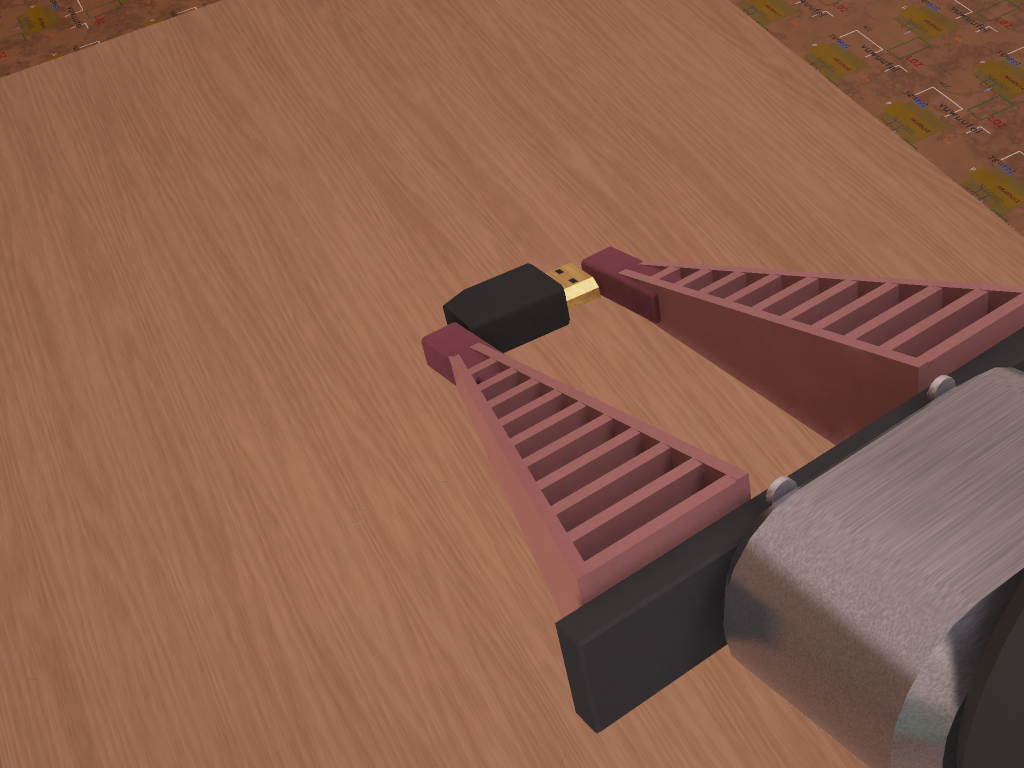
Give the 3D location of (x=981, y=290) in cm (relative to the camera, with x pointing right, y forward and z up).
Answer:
(8.2, 19.5, 1.6)

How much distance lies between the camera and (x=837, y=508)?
0.150m

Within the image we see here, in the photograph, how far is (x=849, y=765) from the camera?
1.684 ft

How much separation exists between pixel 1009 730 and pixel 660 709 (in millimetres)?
432

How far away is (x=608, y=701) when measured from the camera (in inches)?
6.14

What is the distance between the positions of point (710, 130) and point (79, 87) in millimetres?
505

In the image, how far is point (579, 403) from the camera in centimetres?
19.6

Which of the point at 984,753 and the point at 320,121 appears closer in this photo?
the point at 984,753

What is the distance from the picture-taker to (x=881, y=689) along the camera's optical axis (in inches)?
5.27

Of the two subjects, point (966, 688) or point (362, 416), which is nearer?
point (966, 688)

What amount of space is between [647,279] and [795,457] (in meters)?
0.411

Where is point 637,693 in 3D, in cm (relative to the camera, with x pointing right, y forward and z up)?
(1.8, 15.9, -4.4)

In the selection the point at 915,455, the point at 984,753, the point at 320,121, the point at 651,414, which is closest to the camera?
the point at 984,753

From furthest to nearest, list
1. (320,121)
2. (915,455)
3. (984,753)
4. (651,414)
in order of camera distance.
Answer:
1. (320,121)
2. (651,414)
3. (915,455)
4. (984,753)

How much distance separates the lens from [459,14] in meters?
0.921

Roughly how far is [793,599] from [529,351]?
1.783ft

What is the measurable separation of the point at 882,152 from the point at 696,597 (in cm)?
68.2

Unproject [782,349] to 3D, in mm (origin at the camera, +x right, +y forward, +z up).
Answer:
(50, 206, 6)

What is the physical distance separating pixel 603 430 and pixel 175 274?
62.3 centimetres

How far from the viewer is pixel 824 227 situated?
73.1 cm

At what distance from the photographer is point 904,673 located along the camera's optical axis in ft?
0.433

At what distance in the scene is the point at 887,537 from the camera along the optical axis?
0.472 ft
